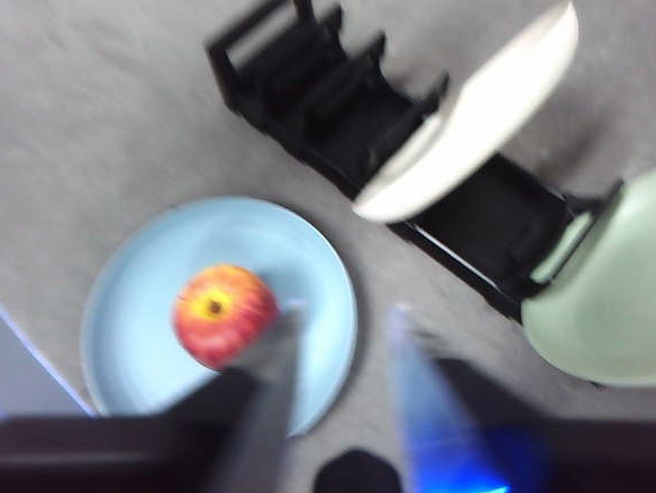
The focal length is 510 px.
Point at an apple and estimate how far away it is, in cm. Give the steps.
Location: (225, 306)
Opposite edges: (185, 347), (256, 276)
Span in pixels = √((256 − 185)² + (347 − 276)²) = 100 px
Real span ≈ 6.5 cm
Depth = focal length × real span / span in pixels = 510 × 6.5 / 100 = 33.1 cm
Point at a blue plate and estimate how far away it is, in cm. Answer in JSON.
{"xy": [137, 368], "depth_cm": 38.4}
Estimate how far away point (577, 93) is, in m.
0.50
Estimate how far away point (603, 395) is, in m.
0.38
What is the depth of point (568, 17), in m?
0.29
